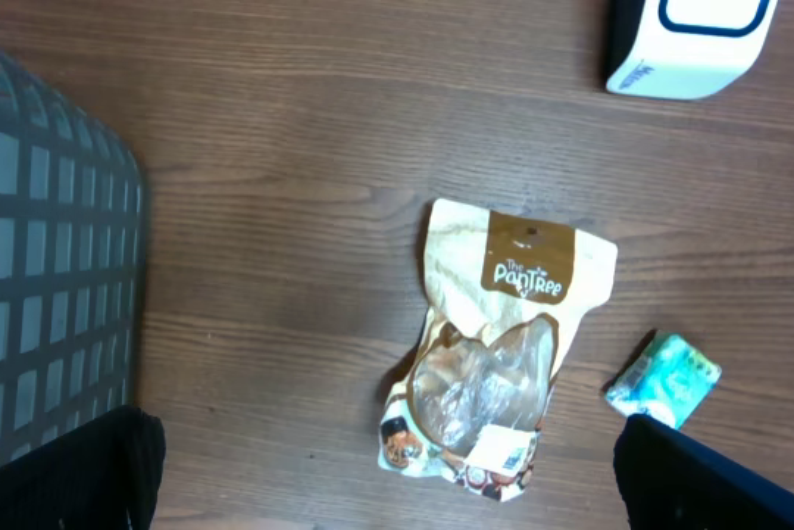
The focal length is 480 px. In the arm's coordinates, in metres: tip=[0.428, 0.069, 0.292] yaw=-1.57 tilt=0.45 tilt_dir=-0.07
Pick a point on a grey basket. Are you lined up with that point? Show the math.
Grey basket: pixel (30, 200)
Where the gripper would land: (370, 303)
Gap right in the image: about -0.163 m
Gap up in the image: about 0.063 m
Image right, in the arm's axes = (cos(yaw), sin(yaw)) = (cos(-1.57), sin(-1.57)) = (0.001, -1.000)
Image up, in the arm's axes = (-sin(yaw), cos(yaw)) = (1.000, 0.001)
Move = gap right * image right + gap up * image up = -0.163 * (0.001, -1.000) + 0.063 * (1.000, 0.001) = (0.063, 0.163) m
Target = tip + move = (0.428, 0.069) + (0.063, 0.163) = (0.491, 0.232) m
Length of the move = sqrt(0.063^2 + 0.163^2) = 0.175 m
Lined up (within 0.02 m)? 0.175 >= 0.02, so no
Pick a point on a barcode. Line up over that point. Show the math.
Barcode: pixel (509, 465)
Where the gripper would land: (370, 303)
Gap right in the image: about 0.109 m
Gap up in the image: about -0.124 m
Image right, in the arm's axes = (cos(yaw), sin(yaw)) = (cos(-1.57), sin(-1.57)) = (0.001, -1.000)
Image up, in the arm's axes = (-sin(yaw), cos(yaw)) = (1.000, 0.001)
Move = gap right * image right + gap up * image up = 0.109 * (0.001, -1.000) + (-0.124) * (1.000, 0.001) = (-0.124, -0.109) m
Target = tip + move = (0.428, 0.069) + (-0.124, -0.109) = (0.304, -0.040) m
Length of the move = sqrt((-0.124)^2 + (-0.109)^2) = 0.165 m
Lined up before moving (within 0.02 m)? 0.165 >= 0.02, so no
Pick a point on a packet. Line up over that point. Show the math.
Packet: pixel (519, 271)
Where the gripper would land: (370, 303)
Gap right in the image: about 0.109 m
Gap up in the image: about 0.029 m
Image right, in the arm's axes = (cos(yaw), sin(yaw)) = (cos(-1.57), sin(-1.57)) = (0.001, -1.000)
Image up, in the arm's axes = (-sin(yaw), cos(yaw)) = (1.000, 0.001)
Move = gap right * image right + gap up * image up = 0.109 * (0.001, -1.000) + 0.029 * (1.000, 0.001) = (0.029, -0.109) m
Target = tip + move = (0.428, 0.069) + (0.029, -0.109) = (0.457, -0.040) m
Length of the move = sqrt(0.029^2 + (-0.109)^2) = 0.113 m
Lined up before moving (within 0.02 m)? 0.113 >= 0.02, so no
